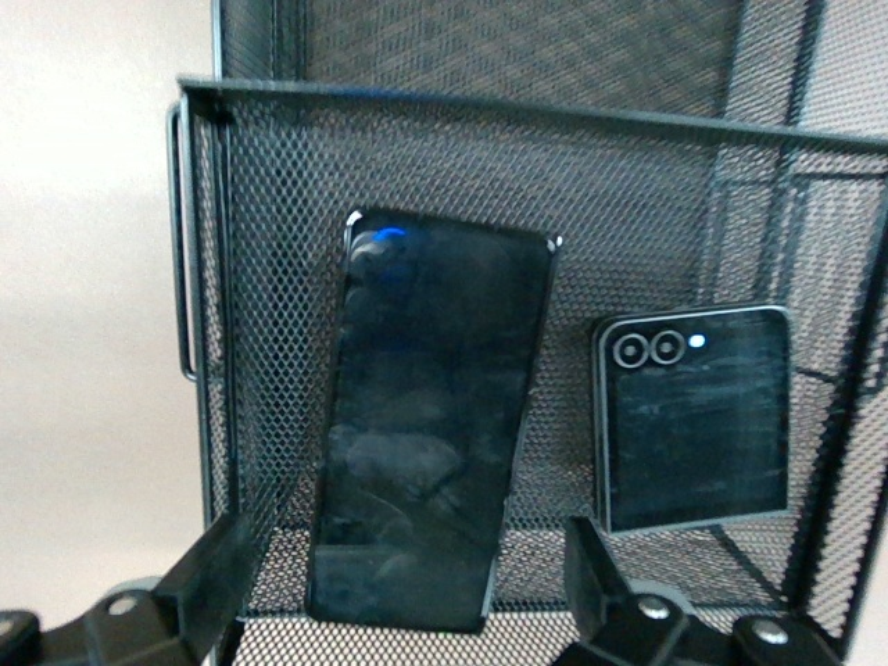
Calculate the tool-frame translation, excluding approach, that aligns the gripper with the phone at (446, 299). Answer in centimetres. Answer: Right: 1.1 cm, then up: 6.9 cm
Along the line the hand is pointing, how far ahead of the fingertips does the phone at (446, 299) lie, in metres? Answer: ~0.026 m
